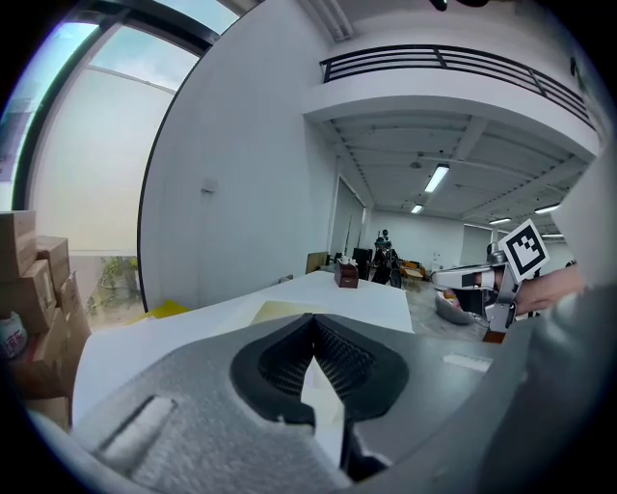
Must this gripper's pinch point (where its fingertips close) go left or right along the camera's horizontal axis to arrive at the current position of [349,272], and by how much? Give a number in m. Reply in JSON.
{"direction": "right", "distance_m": 0.206}

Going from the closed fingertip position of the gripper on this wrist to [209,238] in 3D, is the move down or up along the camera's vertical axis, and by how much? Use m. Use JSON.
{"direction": "up", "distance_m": 0.088}

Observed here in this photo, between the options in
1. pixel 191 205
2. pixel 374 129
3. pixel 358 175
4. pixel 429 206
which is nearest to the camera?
pixel 191 205

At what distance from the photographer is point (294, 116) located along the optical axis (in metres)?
1.26

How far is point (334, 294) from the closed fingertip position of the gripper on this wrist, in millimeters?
570

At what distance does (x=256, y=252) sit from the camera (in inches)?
48.04

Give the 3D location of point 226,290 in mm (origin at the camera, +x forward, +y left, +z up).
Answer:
(998, 643, -359)

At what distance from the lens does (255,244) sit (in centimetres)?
119.7

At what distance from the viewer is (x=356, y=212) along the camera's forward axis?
4282mm

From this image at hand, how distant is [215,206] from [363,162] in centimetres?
291.0

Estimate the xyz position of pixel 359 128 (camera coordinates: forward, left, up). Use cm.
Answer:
(174.1, -71.7, 168.7)

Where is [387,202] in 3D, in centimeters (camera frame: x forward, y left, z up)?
(429.3, -248.7, 135.8)

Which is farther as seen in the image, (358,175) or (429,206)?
(429,206)

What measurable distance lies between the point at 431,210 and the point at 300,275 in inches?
195.08

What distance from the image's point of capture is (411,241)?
4.22 m

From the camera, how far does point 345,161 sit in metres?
2.52

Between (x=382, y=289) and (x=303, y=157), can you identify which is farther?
(x=303, y=157)

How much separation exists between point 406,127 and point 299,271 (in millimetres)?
2439

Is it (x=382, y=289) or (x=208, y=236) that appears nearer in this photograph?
(x=382, y=289)

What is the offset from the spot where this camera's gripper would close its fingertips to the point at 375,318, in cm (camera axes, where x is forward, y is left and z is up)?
(34.1, -22.1, -20.8)

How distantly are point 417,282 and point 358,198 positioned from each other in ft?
11.50

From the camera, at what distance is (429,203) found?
365.3 centimetres

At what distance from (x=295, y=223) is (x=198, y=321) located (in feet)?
4.58

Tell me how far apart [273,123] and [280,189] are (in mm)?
617

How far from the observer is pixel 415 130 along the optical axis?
1.42 metres

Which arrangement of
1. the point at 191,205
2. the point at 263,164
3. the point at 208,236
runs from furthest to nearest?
1. the point at 263,164
2. the point at 208,236
3. the point at 191,205

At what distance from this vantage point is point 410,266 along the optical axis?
4.21m
